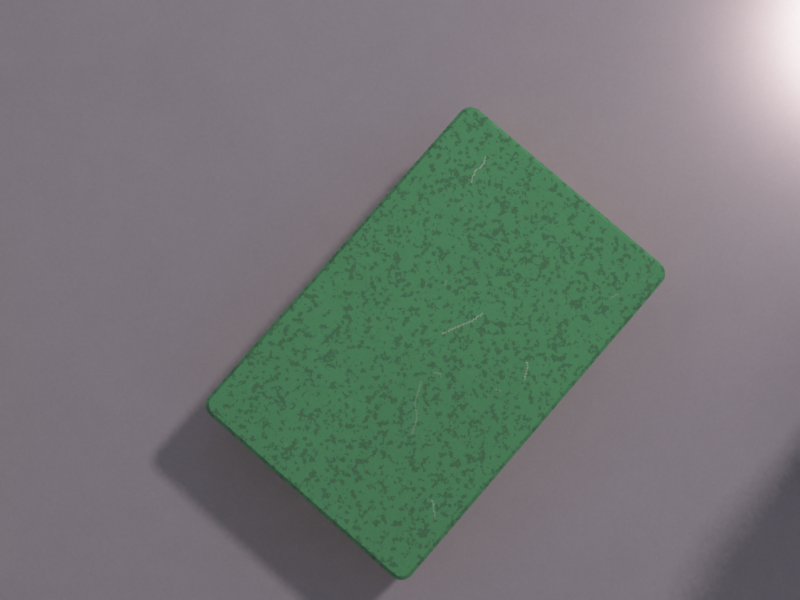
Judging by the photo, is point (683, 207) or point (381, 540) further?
point (683, 207)

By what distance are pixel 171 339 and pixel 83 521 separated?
0.058 metres

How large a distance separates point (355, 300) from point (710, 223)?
110 mm

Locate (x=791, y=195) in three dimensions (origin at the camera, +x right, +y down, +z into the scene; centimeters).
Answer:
(11.5, -3.1, 39.0)

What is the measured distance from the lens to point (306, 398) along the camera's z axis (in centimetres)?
35.4

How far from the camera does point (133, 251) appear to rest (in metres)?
0.389

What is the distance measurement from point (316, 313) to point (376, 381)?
2.4cm

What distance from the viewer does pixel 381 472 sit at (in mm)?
352

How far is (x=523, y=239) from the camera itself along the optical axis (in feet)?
1.177

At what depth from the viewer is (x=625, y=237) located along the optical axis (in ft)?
1.177

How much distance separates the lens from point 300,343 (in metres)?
0.356

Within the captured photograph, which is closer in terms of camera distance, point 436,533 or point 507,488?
point 436,533

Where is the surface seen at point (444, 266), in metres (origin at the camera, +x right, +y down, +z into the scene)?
(0.012, -0.009, 0.358)

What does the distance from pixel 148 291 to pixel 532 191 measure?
116 millimetres

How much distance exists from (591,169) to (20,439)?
183 mm

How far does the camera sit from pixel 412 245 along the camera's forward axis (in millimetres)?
359

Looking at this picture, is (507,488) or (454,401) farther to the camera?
(507,488)

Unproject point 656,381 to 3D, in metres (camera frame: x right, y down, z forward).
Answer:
(0.074, 0.024, 0.384)

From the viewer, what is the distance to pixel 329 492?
351mm

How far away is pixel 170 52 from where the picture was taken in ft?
1.298

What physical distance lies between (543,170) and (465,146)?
22 millimetres
